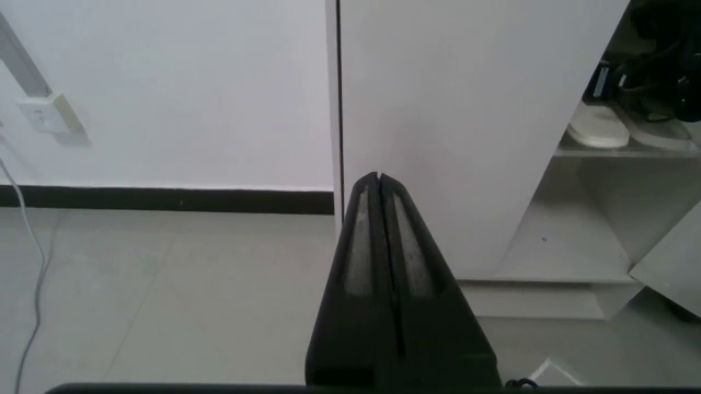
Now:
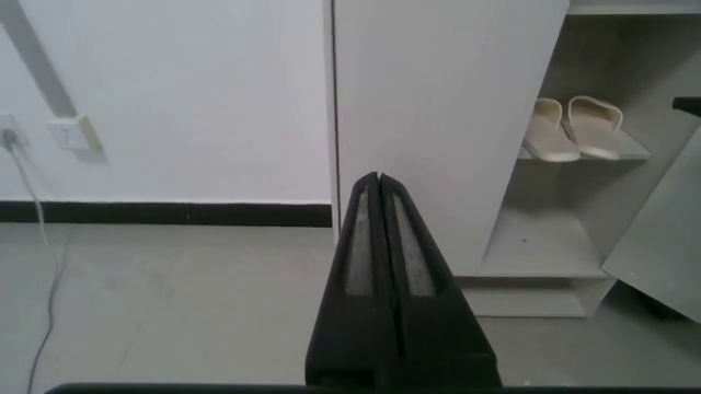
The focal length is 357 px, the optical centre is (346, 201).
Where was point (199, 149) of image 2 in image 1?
[189, 132]
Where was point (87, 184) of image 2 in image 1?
[70, 168]
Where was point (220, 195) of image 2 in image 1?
[214, 181]
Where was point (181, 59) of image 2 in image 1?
[163, 31]
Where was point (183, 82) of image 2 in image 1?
[167, 58]
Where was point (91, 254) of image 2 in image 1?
[79, 242]
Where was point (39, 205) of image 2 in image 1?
[19, 189]
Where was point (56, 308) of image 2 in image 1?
[43, 301]
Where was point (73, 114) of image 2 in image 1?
[47, 93]
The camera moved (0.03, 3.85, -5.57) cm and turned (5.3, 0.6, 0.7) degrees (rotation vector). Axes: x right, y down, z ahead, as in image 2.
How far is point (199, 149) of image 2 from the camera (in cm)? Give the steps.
In image 1: (189, 132)
Lens distortion: small
With the camera's turn undone = (189, 132) rotated by (-5.3, -0.6, -0.7) degrees = (186, 167)
Shift in y = 167 − 149 = 18 px
Pixels from centre = 167 − 201 = -34 px
Depth = (focal length × move down − pixels from centre × move ahead) / shift = (357 × 3.85 − (-34) × (-5.57)) / 18 = (1374.45 − 189.38) / 18 = 1185.07 / 18 = 65.8 cm
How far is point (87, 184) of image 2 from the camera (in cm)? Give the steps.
In image 1: (70, 168)
Lens distortion: small
With the camera's turn undone = (70, 168) rotated by (-5.3, -0.6, -0.7) degrees = (65, 204)
Shift in x = 65 − 87 = -22 px
Pixels from centre = 65 − 346 = -281 px
Depth = (focal length × move right − pixels from centre × move ahead) / shift = (357 × 0.03 − (-281) × (-5.57)) / (-22) = (10.71 − 1565.17) / (-22) = -1554.46 / (-22) = 70.7 cm
